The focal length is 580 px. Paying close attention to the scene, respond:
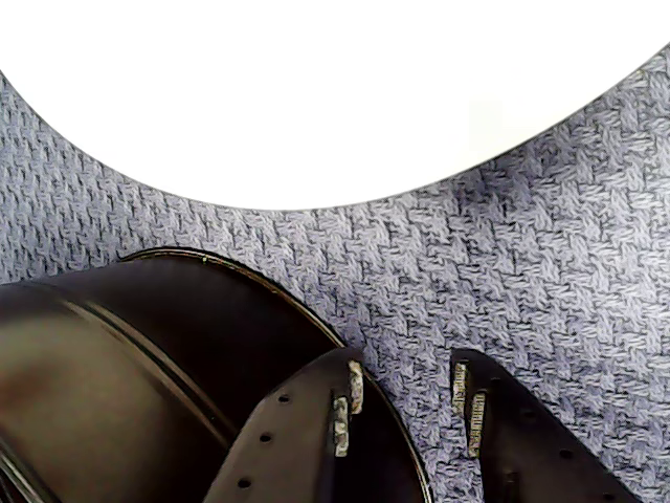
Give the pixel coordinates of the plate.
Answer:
[313,94]

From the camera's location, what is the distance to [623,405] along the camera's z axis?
0.428 feet

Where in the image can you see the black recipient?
(126,356)

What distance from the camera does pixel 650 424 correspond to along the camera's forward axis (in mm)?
128

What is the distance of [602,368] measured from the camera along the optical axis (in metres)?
0.130

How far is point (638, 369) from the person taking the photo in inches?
4.94

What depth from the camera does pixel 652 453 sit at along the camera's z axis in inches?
5.08

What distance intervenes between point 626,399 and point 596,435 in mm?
15

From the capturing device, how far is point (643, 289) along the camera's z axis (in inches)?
4.67

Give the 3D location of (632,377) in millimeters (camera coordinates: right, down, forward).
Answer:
(64, 32, 127)

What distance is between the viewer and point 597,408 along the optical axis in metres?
0.135

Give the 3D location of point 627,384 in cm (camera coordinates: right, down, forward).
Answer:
(6.3, 3.4, 12.8)

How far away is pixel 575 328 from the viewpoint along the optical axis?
0.430 ft
